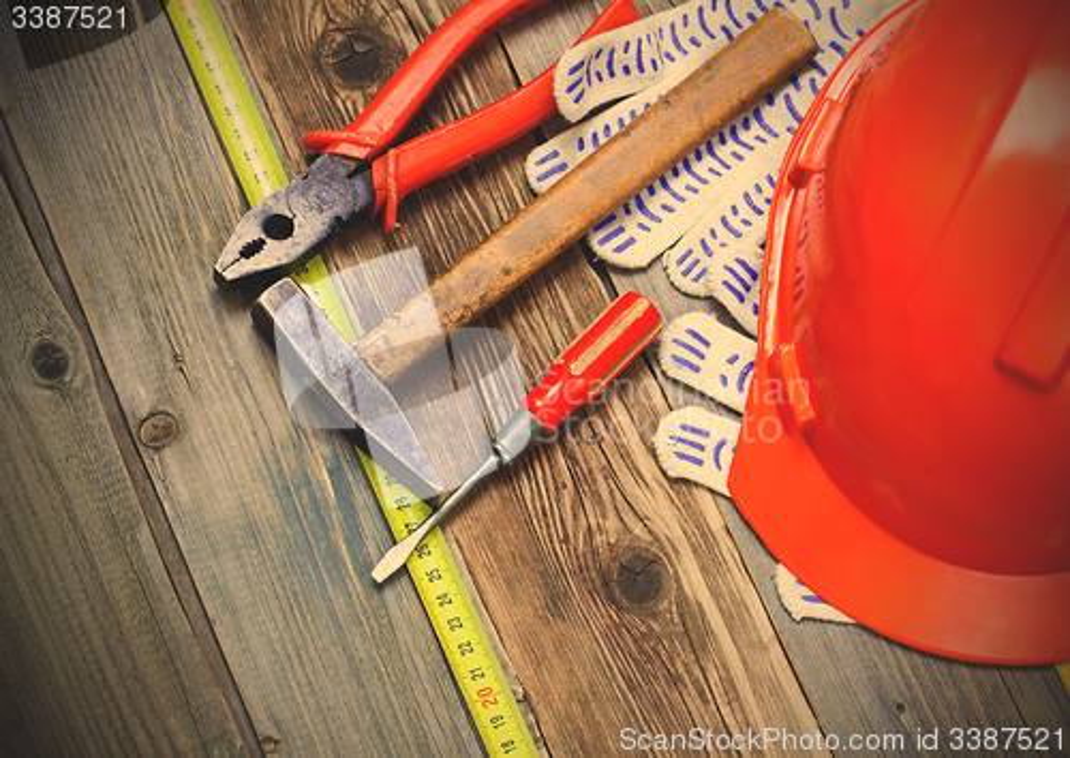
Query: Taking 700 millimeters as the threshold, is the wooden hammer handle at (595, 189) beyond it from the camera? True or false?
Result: False.
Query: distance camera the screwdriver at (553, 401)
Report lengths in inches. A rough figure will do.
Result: 12 inches.
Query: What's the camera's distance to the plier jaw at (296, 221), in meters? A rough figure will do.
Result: 0.30 meters.
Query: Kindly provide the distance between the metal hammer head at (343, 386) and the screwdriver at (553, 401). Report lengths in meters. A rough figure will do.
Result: 0.08 meters.
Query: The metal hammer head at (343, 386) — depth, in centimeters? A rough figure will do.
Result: 28 centimeters.
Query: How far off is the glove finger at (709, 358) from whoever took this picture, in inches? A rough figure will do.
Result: 13 inches.
